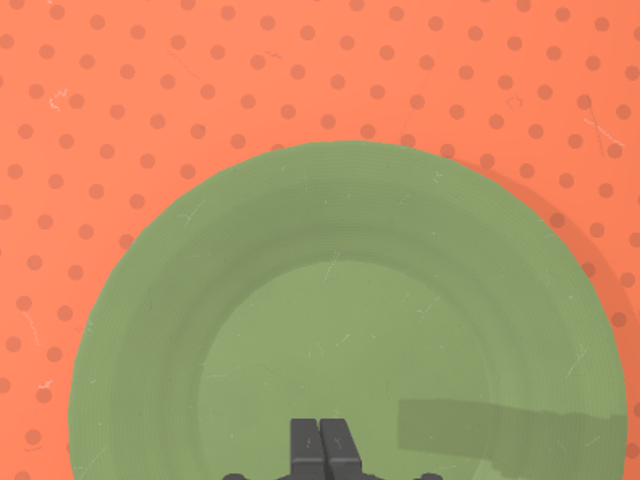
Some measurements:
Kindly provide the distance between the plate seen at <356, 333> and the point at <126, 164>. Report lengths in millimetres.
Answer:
113 mm
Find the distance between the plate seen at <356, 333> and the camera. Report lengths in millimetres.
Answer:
187 mm
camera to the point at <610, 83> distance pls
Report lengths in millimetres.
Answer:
209 mm
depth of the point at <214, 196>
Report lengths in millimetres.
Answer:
173 mm
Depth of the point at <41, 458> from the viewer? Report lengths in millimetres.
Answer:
176 mm
